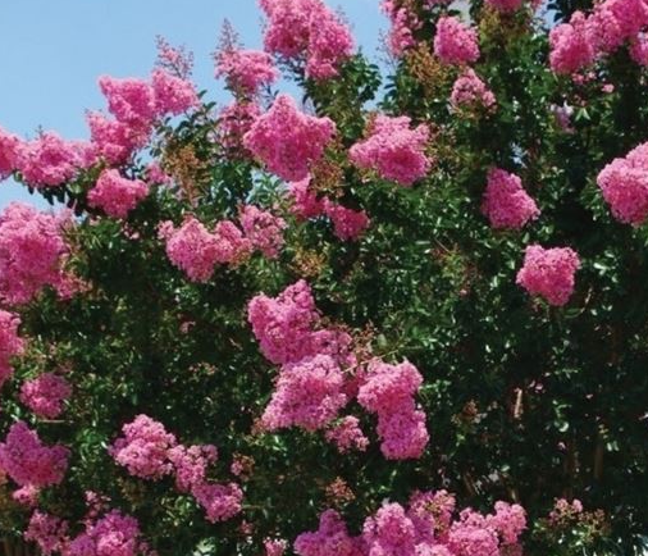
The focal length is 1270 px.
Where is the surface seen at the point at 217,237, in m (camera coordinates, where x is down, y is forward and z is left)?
(-0.17, 5.33, 0.44)

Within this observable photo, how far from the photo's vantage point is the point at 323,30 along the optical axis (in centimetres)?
559

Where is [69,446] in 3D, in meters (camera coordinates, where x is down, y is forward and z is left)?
(0.94, 7.13, 1.41)

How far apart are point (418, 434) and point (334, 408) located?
307mm

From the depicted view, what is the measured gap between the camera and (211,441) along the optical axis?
5900 mm

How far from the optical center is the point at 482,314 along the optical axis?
4687 mm

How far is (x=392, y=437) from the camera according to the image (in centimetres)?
445

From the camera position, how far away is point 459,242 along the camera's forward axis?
4.84m

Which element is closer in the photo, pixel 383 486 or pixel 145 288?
pixel 383 486

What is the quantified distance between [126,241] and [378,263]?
1.36 metres

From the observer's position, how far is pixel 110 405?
6.51m

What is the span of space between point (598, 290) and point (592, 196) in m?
0.36

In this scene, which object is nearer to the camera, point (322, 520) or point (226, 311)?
point (322, 520)

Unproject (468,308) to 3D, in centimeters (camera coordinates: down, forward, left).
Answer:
(11, 471, -53)

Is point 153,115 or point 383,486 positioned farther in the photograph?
point 153,115

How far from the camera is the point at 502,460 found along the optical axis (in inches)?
195

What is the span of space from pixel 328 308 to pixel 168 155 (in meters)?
1.41

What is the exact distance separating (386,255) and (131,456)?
1.57m

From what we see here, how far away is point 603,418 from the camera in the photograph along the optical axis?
15.9 ft

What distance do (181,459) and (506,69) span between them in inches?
90.6

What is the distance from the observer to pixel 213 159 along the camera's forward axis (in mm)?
6315
